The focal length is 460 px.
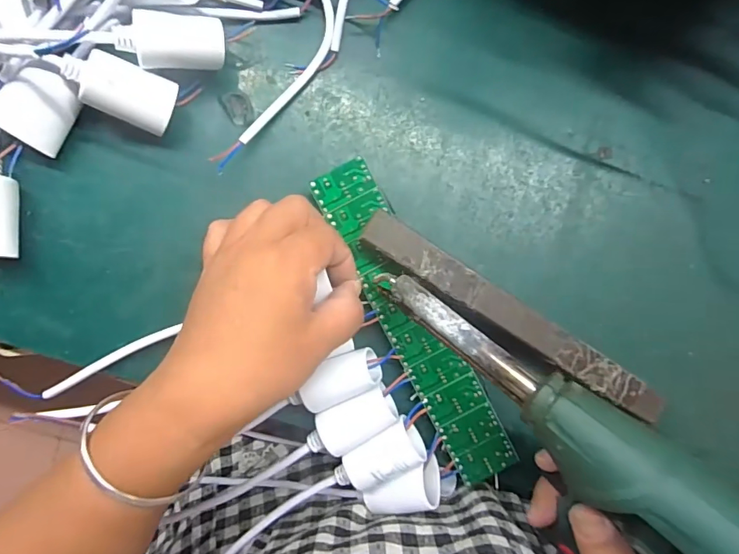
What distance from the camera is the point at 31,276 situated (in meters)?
0.261

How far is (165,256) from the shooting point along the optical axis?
10.60 inches

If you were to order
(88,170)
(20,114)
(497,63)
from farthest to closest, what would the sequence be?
(497,63) → (88,170) → (20,114)

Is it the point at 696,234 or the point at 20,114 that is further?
the point at 696,234

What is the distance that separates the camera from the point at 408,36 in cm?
28.6

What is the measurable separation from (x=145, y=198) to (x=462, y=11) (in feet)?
0.743

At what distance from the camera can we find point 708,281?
0.311 metres

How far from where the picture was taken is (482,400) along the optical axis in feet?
0.913

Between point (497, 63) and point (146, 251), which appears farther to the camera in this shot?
point (497, 63)

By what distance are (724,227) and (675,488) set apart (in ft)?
0.713

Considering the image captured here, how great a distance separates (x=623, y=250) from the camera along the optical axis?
0.306 meters

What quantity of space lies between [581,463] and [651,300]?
167 millimetres

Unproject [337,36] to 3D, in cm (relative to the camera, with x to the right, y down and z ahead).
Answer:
(-1.9, -14.1, 26.9)

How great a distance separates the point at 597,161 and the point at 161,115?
266mm

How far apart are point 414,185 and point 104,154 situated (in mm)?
183

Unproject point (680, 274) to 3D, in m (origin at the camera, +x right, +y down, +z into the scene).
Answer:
(0.205, -0.002, 0.308)

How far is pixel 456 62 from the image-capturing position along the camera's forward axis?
0.967ft

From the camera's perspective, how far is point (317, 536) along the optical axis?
245 mm

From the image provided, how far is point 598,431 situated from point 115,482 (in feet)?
0.674

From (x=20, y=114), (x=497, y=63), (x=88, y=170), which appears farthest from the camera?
(x=497, y=63)

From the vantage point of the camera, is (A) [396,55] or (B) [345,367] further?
(A) [396,55]

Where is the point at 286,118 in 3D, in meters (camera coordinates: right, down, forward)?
(-0.050, -0.096, 0.276)

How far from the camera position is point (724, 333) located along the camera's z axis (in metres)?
0.312
